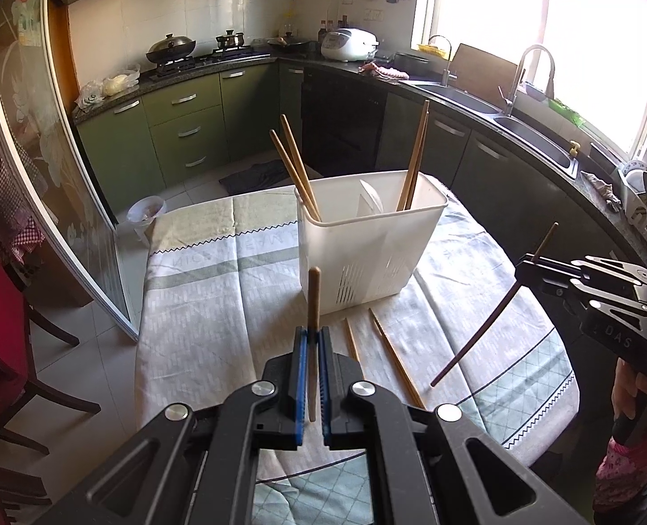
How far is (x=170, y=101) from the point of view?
1.156 metres

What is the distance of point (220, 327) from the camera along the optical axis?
31.4cm

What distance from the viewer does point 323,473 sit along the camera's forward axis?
21.5cm

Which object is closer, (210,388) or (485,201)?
(210,388)

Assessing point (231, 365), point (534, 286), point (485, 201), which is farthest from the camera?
point (485, 201)

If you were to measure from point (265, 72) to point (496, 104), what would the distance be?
132.6cm

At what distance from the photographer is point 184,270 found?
0.364m

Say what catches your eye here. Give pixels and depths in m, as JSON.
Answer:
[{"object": "white utensil holder", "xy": [367, 244], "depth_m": 0.247}, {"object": "sink", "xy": [528, 132], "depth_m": 0.869}, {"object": "cloth-covered table", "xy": [206, 297], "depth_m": 0.339}, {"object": "rice cooker", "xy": [349, 43], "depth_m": 1.131}, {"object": "wooden chopstick", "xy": [313, 297], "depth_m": 0.128}]

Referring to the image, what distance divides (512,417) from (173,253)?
0.540 metres

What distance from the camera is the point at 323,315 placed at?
336 mm

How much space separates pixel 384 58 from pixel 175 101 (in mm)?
1203

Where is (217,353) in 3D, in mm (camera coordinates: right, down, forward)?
(-123, 107, 292)

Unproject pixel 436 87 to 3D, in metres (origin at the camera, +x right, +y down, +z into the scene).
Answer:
(0.556, -0.849, 1.052)

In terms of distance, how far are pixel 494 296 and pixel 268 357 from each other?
345mm

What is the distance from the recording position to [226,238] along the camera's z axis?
0.410m

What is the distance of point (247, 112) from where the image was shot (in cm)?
152.9

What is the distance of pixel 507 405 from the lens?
0.259 metres

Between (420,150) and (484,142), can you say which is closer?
(420,150)
